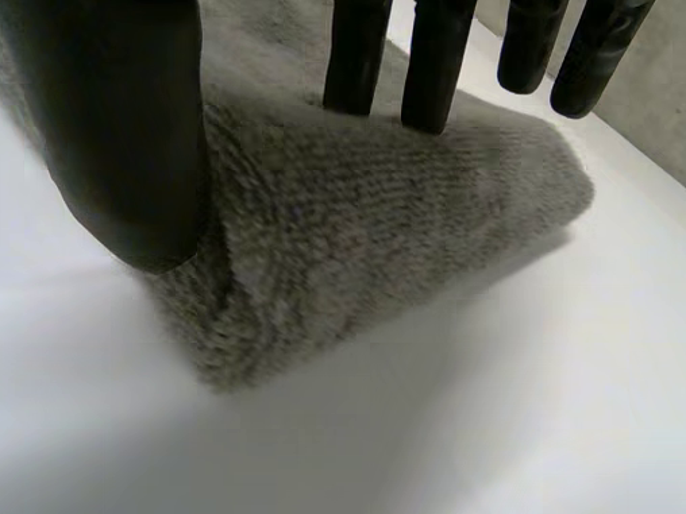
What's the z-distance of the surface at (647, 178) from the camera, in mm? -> The depth is 519 millimeters.
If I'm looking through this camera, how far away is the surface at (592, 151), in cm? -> Looks like 50.7 centimeters.
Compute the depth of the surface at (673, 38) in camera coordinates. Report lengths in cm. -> About 54.9 centimeters.
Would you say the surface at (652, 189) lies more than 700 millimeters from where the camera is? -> no
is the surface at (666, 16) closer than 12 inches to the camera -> no
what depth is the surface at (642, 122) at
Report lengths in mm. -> The surface at (642, 122) sits about 584 millimeters away.
